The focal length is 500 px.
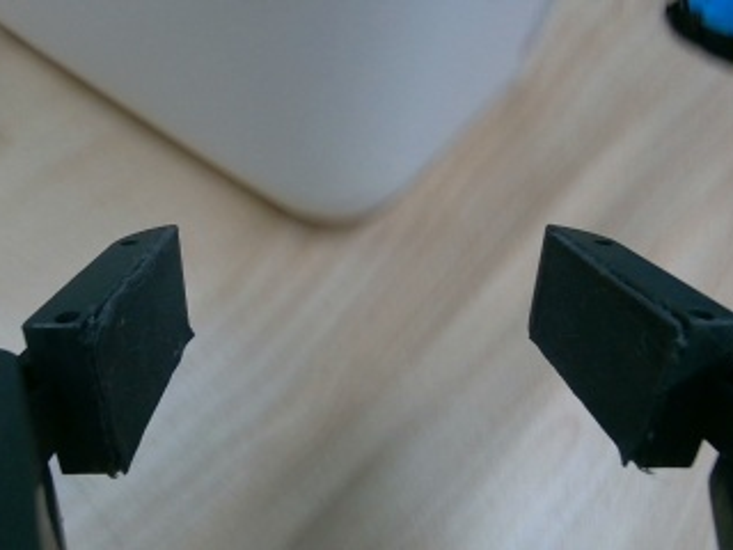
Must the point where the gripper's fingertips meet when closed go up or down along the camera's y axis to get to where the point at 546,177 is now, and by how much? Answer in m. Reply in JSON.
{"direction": "up", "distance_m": 0.035}

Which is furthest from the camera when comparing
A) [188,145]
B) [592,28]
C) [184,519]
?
[592,28]

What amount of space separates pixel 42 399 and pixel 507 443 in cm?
12.8

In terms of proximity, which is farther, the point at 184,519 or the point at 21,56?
the point at 21,56

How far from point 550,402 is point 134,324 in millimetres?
132

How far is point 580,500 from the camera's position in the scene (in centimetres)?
14.8

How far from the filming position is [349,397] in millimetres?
154

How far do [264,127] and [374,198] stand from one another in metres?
0.052

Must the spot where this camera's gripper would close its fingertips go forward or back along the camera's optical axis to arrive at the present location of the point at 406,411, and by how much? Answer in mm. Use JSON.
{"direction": "forward", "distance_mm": 47}

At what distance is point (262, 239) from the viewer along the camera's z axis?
0.179 m

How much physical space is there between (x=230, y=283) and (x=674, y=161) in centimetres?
19.6

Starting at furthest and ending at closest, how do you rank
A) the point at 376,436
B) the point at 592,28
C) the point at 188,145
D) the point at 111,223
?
the point at 592,28, the point at 188,145, the point at 111,223, the point at 376,436

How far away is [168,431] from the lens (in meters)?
0.140

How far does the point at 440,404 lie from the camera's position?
0.514 feet

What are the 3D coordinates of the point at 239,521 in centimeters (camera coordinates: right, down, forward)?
(-3.4, 6.6, 13.1)

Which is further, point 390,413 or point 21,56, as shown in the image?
point 21,56

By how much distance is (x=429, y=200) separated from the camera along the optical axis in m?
0.197

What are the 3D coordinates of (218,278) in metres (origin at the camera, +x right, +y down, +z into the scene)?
(-0.051, 0.001, 0.168)

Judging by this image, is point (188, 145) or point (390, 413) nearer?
point (390, 413)

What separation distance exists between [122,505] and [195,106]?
146mm

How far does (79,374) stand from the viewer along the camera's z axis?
6.8 cm

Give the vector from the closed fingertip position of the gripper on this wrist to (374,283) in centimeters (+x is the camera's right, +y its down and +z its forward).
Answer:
(0.5, 0.7, 6.8)

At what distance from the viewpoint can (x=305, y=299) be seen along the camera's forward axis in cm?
16.9

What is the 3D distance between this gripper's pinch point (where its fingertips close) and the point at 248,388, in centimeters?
6.7

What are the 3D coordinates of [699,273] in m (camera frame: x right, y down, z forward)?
(0.127, 0.000, 0.198)

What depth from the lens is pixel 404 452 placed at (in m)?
0.148

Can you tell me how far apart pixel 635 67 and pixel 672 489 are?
0.671 ft
